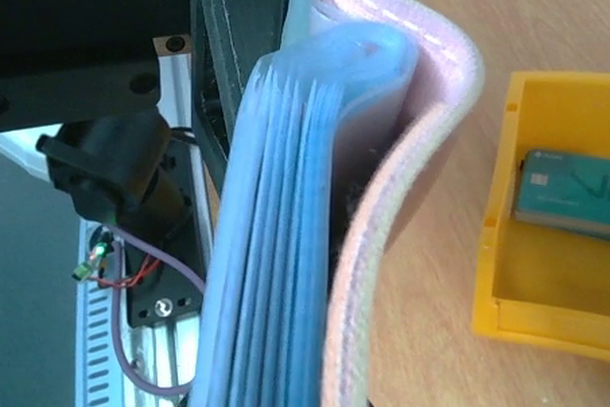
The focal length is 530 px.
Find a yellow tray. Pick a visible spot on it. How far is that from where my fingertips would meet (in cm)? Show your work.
Where the fingertips would meet: pixel (273, 387), depth ≈ 9.5 cm
Yellow tray: pixel (559, 290), depth ≈ 36.2 cm
Ahead = object depth - fingertip depth = 36.2 - 9.5 = 26.7 cm
Right of the fingertips ≈ 19.9 cm
Down from the fingertips ≈ 2.9 cm
Distance = √(ahead² + right² + down²) = √(26.7² + 19.9² + 2.9²) = 33.4 cm
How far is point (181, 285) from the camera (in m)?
0.439
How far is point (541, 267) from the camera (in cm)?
37.3
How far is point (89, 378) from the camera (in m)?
0.431
